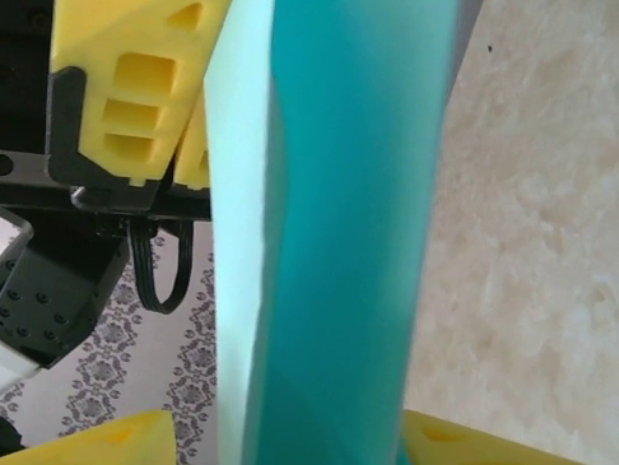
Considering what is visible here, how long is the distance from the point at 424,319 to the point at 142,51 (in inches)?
19.26

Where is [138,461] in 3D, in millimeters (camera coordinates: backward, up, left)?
(-68, -32, 24)

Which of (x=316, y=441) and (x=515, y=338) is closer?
(x=316, y=441)

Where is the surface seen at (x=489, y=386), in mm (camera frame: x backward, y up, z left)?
(-387, -117, -137)

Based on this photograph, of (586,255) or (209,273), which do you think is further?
(209,273)

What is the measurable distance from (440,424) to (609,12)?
0.427 meters

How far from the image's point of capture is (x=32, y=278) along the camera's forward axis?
21.6 centimetres

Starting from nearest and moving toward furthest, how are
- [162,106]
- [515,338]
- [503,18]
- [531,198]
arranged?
[162,106]
[515,338]
[531,198]
[503,18]

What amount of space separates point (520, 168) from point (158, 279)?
0.464 m

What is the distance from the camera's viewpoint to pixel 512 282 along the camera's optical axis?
40.4 cm

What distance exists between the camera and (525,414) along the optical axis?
0.341m

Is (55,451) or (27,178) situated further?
(27,178)

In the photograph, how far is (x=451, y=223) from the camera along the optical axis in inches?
21.21

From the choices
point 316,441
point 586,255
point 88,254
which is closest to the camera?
point 316,441

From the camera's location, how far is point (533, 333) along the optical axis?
36.1 cm

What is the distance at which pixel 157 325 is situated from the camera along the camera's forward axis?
0.678 m

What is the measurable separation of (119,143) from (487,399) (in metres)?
0.368

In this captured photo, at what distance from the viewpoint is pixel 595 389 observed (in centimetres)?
29.5

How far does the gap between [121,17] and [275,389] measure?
2.02 inches

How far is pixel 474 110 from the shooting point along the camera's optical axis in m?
0.576

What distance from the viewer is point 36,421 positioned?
2.106 feet

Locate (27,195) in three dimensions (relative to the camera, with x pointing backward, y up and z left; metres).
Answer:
(-0.129, 0.010, 0.075)
